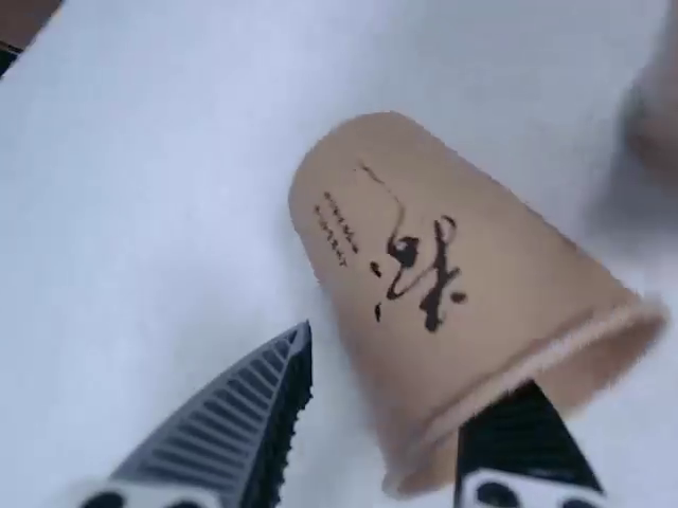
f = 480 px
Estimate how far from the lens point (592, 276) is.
9.4 cm

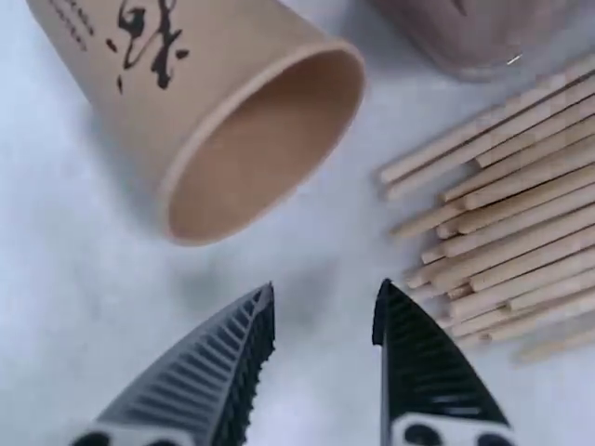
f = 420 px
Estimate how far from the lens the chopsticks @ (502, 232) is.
14.0 cm

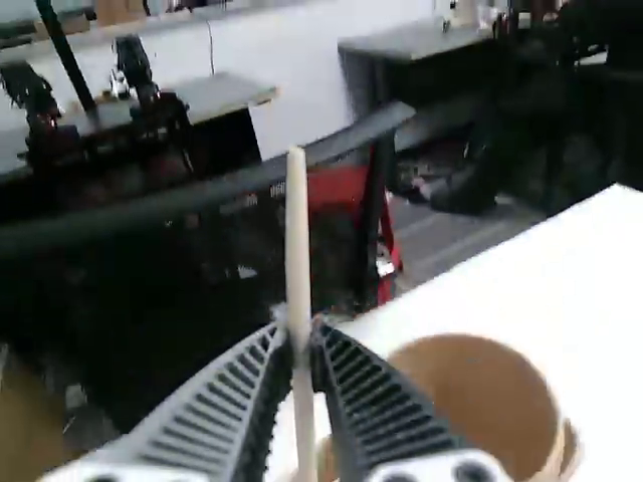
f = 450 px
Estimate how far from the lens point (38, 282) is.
40.0 cm

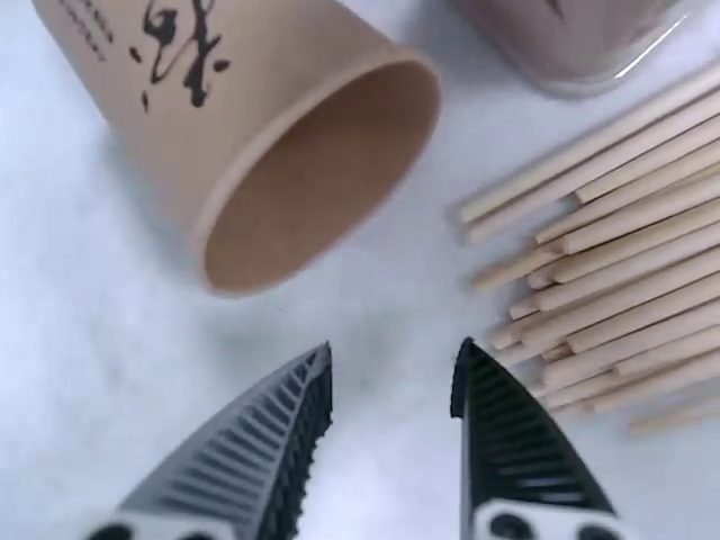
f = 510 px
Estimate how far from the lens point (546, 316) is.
14.6 cm

